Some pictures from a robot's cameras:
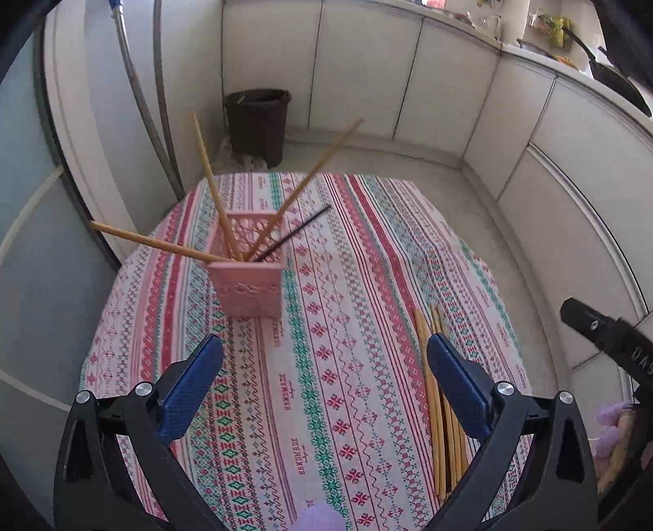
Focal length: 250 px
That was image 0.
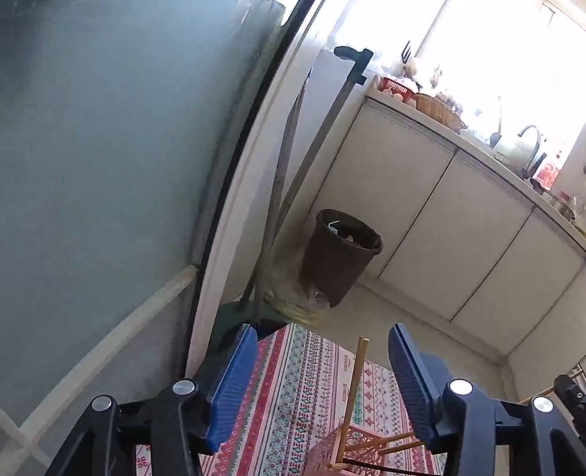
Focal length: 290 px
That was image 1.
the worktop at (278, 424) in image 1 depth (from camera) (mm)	378
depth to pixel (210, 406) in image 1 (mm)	69
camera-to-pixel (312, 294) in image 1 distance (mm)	998
